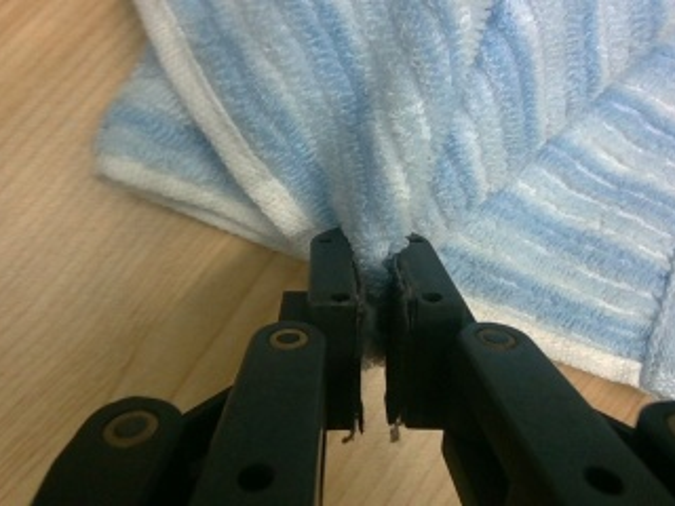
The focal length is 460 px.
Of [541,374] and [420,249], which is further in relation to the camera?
[420,249]

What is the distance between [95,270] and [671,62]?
0.168 m

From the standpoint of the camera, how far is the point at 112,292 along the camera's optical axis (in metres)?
0.114

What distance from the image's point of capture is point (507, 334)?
0.241ft

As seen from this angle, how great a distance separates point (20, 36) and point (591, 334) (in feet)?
0.555

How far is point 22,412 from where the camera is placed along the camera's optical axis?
0.111m

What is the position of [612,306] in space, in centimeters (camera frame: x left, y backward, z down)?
(-7.8, -13.2, 1.5)

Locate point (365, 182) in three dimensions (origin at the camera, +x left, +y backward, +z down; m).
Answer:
(-0.006, -0.098, -0.015)

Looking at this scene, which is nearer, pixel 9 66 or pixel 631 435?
pixel 631 435

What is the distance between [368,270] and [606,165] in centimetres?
7.3

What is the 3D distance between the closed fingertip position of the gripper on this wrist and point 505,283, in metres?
0.042

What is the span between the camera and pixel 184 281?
11.6 centimetres

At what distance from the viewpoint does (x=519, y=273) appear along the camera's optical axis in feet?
0.421

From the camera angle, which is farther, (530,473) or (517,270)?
(517,270)

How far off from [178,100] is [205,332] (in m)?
0.057

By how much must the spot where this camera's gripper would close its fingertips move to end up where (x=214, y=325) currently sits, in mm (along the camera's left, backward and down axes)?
(38, -4, 11)

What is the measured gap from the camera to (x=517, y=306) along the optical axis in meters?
0.128

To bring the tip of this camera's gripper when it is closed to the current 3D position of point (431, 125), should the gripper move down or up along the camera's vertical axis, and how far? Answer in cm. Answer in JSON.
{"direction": "up", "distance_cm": 3.5}

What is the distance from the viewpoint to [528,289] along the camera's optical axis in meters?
0.129

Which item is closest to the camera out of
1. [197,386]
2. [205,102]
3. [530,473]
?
[530,473]

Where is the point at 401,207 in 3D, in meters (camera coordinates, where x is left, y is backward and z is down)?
(-0.014, -0.099, -0.010)

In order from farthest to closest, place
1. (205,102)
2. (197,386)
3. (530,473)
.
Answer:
(197,386)
(205,102)
(530,473)

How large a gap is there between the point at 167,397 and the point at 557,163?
115 mm

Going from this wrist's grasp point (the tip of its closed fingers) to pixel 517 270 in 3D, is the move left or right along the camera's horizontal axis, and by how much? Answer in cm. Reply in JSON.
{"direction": "right", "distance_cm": 4.4}

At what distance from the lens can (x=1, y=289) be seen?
11.0cm

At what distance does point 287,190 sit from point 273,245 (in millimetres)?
12

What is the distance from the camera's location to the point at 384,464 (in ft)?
0.402
